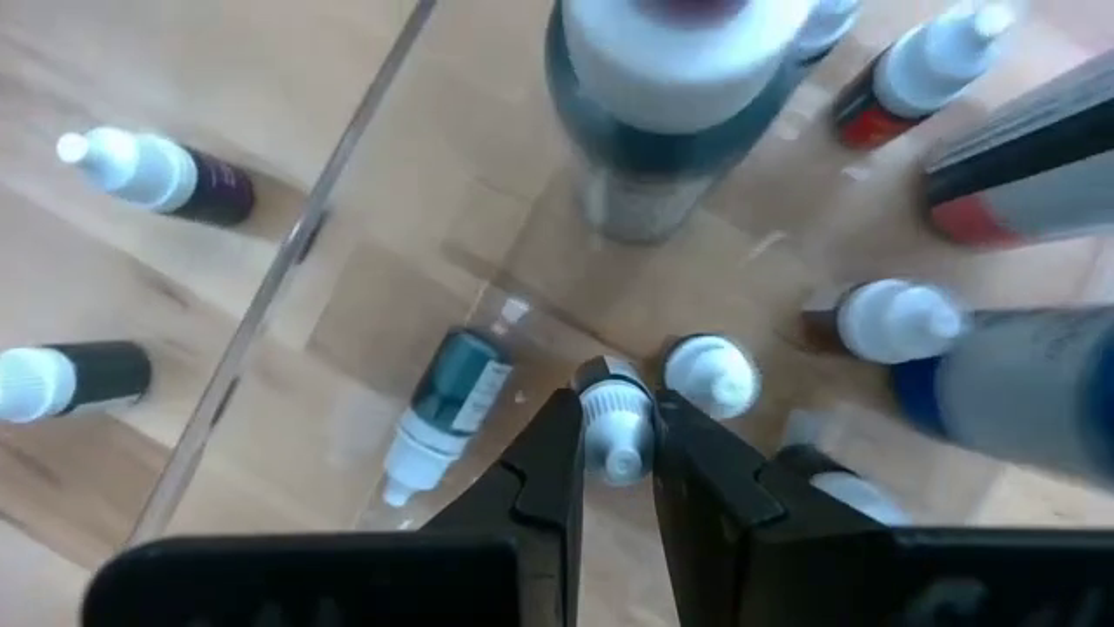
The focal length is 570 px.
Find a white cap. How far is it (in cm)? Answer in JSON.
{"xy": [37, 368], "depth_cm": 12.8}
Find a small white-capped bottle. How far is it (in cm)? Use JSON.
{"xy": [161, 175], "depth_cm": 12.5}
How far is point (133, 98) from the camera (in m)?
0.165
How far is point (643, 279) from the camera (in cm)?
15.8
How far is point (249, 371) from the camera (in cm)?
16.4
